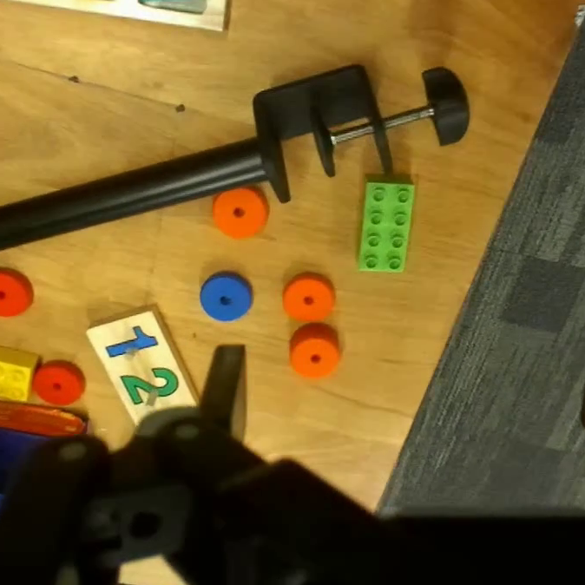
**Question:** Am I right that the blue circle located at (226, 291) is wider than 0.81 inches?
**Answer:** Yes

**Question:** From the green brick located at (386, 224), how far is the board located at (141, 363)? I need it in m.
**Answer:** 0.214

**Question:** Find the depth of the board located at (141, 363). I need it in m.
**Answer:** 0.486

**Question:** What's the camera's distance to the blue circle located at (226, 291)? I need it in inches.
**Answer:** 17.9

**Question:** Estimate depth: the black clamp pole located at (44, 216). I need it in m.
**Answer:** 0.397

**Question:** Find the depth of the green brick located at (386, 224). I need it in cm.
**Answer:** 42.1

